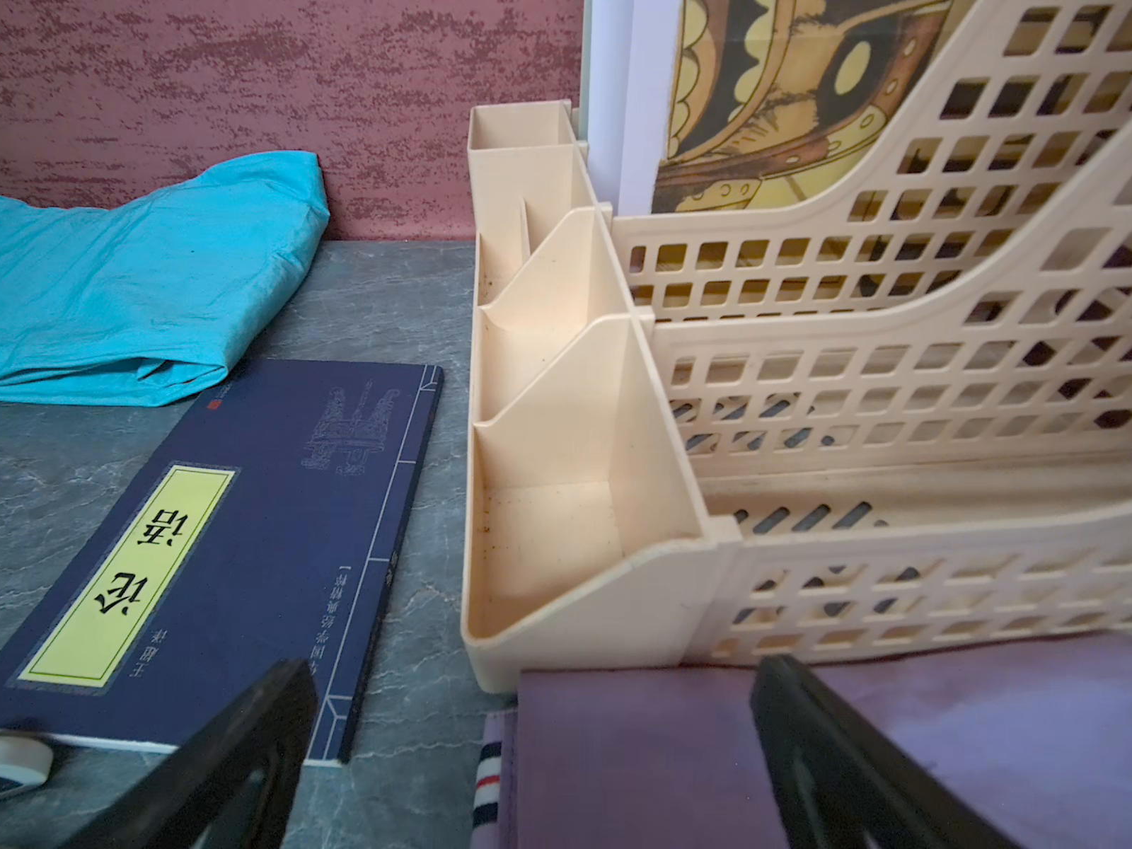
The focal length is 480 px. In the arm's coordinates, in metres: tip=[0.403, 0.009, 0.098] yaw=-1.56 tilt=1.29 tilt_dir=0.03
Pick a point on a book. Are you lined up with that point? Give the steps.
Book: pixel (234, 567)
Going straight down, the gripper lands at: (537, 775)
Error right in the image ~ -0.131 m
Error up in the image ~ 0.073 m
Image right, in the arm's axes = (cos(yaw), sin(yaw)) = (cos(-1.56), sin(-1.56)) = (0.011, -1.000)
Image up, in the arm's axes = (-sin(yaw), cos(yaw)) = (1.000, 0.011)
Move = error right * image right + error up * image up = -0.131 * (0.011, -1.000) + 0.073 * (1.000, 0.011) = (0.072, 0.132) m
Goal = tip + move = (0.403, 0.009) + (0.072, 0.132) = (0.475, 0.141) m
Length of the move = sqrt(0.072**2 + 0.132**2) = 0.150 m
Lined up (within 0.02 m)? 0.150 >= 0.02, so no
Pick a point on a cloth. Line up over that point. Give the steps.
Cloth: pixel (13, 302)
Going straight down, the gripper lands at: (537, 775)
Error right in the image ~ -0.355 m
Error up in the image ~ 0.248 m
Image right, in the arm's axes = (cos(yaw), sin(yaw)) = (cos(-1.56), sin(-1.56)) = (0.011, -1.000)
Image up, in the arm's axes = (-sin(yaw), cos(yaw)) = (1.000, 0.011)
Move = error right * image right + error up * image up = -0.355 * (0.011, -1.000) + 0.248 * (1.000, 0.011) = (0.244, 0.358) m
Goal = tip + move = (0.403, 0.009) + (0.244, 0.358) = (0.647, 0.367) m
Length of the move = sqrt(0.244**2 + 0.358**2) = 0.433 m
Lined up to begin with (within 0.02 m)? 0.433 >= 0.02, so no
